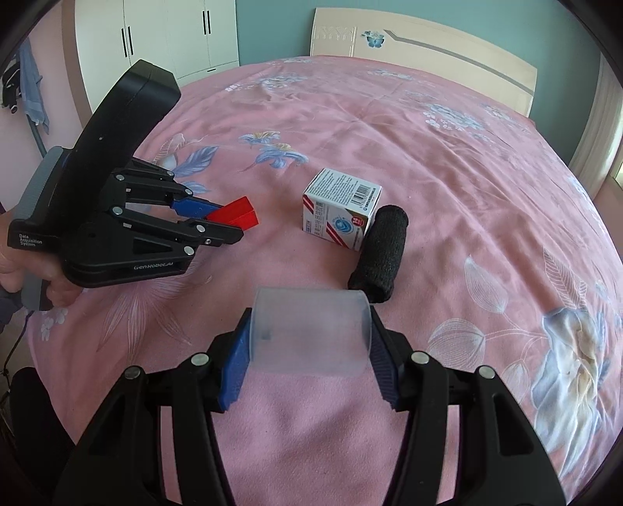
Looking at the point at (110, 238) and the point at (212, 120), the one further back is the point at (212, 120).
Of the pair the point at (240, 427) and the point at (391, 358), the one farther out is the point at (240, 427).
Seen from the camera, of the point at (467, 120) and the point at (379, 356) the further one is the point at (467, 120).
